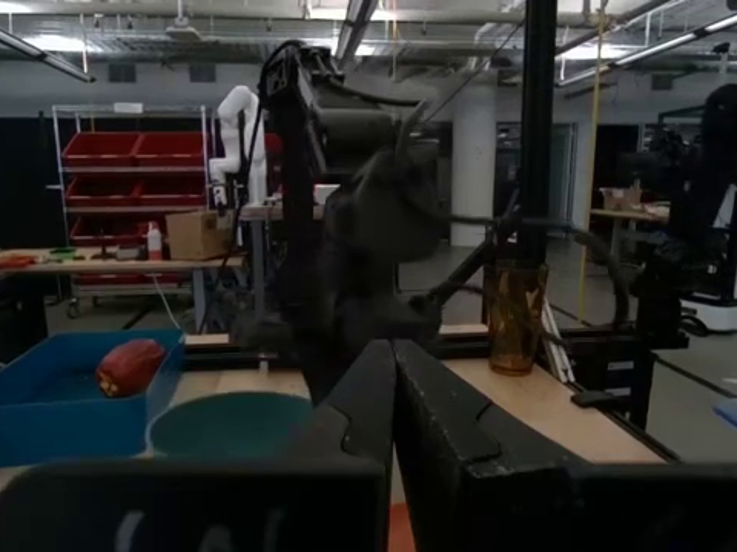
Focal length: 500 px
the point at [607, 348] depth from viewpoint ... 32.0 inches
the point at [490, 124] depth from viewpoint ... 192.6 inches
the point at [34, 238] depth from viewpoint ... 136.9 inches
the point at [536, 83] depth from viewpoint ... 28.7 inches
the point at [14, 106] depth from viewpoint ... 176.6 inches
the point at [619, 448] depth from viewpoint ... 20.7 inches
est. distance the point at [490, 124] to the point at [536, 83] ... 174.6 inches
